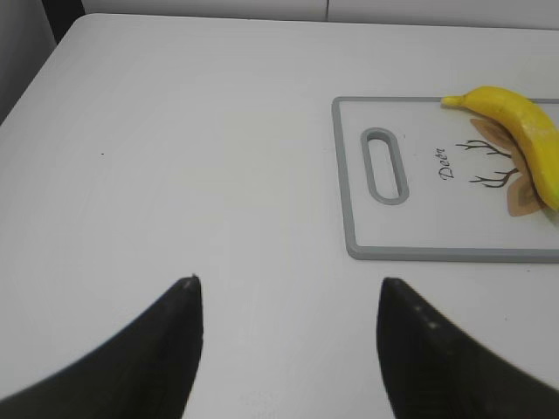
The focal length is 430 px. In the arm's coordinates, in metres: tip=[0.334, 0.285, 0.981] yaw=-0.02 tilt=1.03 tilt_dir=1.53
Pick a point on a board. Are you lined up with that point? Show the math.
Board: pixel (418, 228)
Going straight down, the gripper lands: below the image
Gap right in the image ≈ 0.133 m
Gap up in the image ≈ 0.183 m
Image right, in the arm's axes = (cos(yaw), sin(yaw)) = (cos(-0.02), sin(-0.02)) = (1.000, -0.020)
Image up, in the arm's axes = (-sin(yaw), cos(yaw)) = (0.020, 1.000)
Move = gap right × image right + gap up × image up = 0.133 × (1.000, -0.020) + 0.183 × (0.020, 1.000) = (0.137, 0.180) m
Target = tip + move = (0.334, 0.285) + (0.137, 0.180) = (0.471, 0.465) m
Length of the move = √(0.137² + 0.180²) = 0.226 m
Lined up (within 0.02 m)? 0.226 ≥ 0.02, so no
